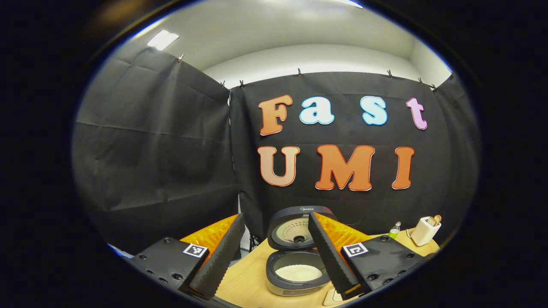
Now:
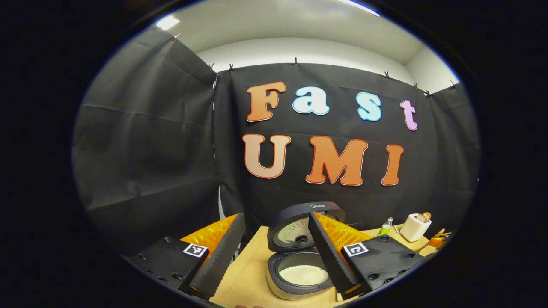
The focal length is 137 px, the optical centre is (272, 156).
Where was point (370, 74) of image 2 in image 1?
[372, 75]
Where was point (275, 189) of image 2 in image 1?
[288, 196]
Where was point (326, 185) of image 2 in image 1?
[335, 191]
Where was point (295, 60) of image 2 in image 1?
[299, 71]
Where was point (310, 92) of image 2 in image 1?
[315, 102]
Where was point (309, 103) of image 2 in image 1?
[315, 114]
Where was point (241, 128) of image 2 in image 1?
[255, 141]
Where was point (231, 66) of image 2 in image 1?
[241, 82]
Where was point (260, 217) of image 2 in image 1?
hidden
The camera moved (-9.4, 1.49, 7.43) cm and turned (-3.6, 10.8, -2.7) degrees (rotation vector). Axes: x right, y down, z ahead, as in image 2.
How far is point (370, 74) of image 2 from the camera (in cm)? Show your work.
Same point in image 1: (372, 75)
Lens distortion: too large to triangulate
Depth by eye ~ 65.2 cm
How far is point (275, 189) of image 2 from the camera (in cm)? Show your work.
Same point in image 1: (288, 196)
Lens distortion: too large to triangulate
Depth by eye ~ 85.1 cm
